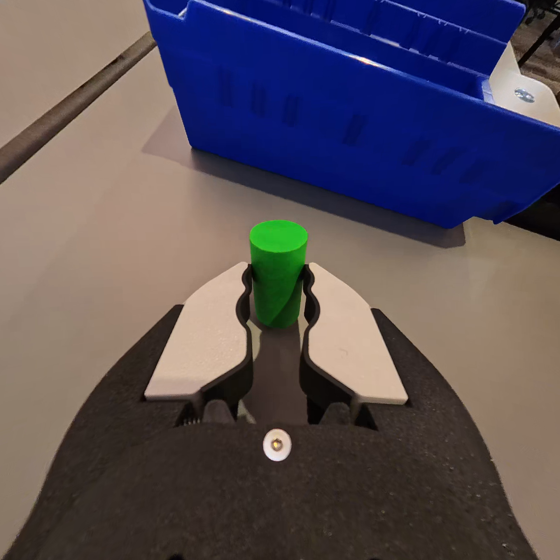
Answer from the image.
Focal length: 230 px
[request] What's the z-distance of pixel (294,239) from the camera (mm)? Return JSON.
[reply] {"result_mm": 119}
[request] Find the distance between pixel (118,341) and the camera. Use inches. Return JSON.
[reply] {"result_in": 5.7}
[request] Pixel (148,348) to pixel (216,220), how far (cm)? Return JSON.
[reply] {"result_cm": 13.7}
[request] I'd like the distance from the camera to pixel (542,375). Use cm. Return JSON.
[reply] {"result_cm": 18.5}
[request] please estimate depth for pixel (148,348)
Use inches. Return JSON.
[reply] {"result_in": 2.9}
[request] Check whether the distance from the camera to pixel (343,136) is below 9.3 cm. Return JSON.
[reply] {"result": false}
